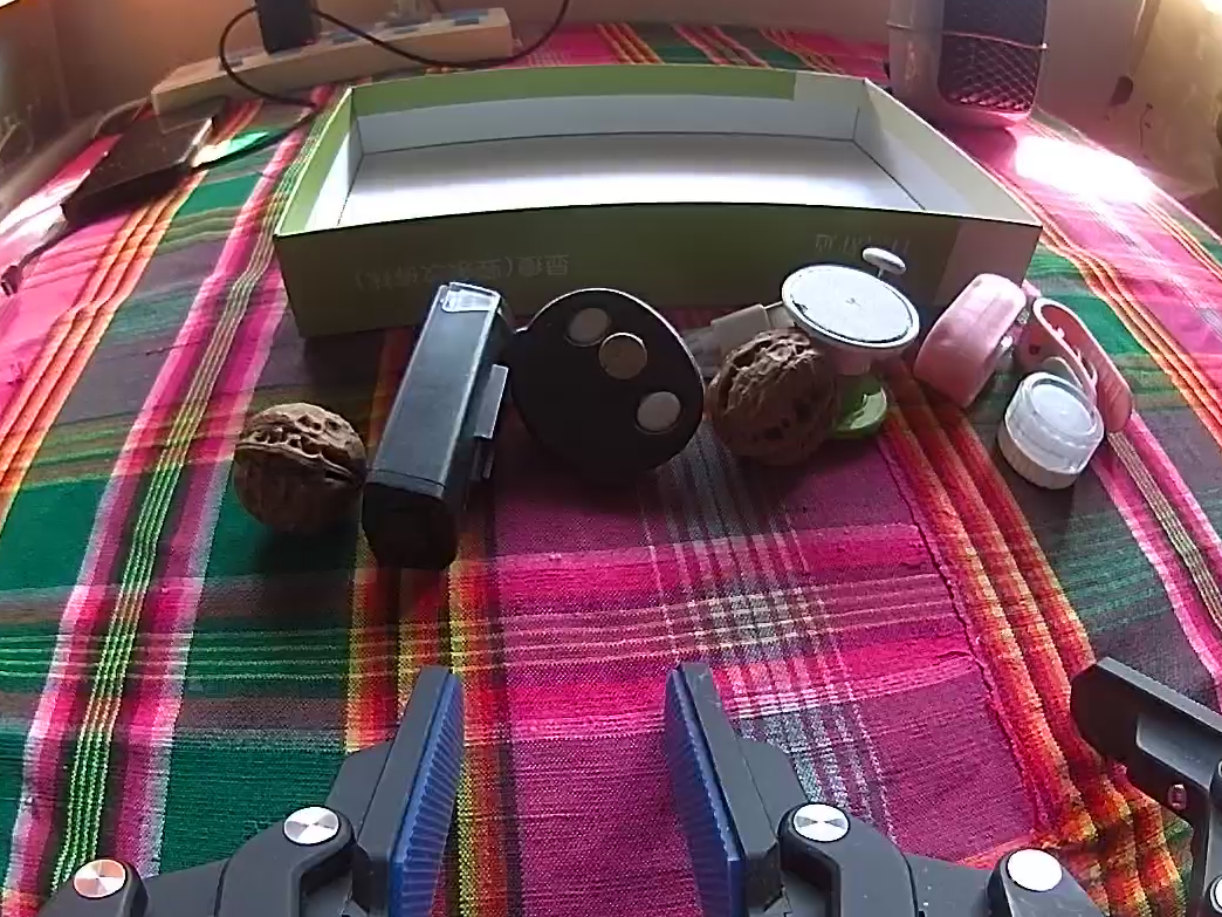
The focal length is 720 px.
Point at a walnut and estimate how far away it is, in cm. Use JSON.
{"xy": [300, 466], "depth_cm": 14.1}
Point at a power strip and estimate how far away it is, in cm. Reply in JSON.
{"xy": [475, 33], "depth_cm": 39.8}
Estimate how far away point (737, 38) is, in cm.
47.3
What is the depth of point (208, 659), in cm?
13.4
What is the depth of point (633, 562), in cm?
14.8
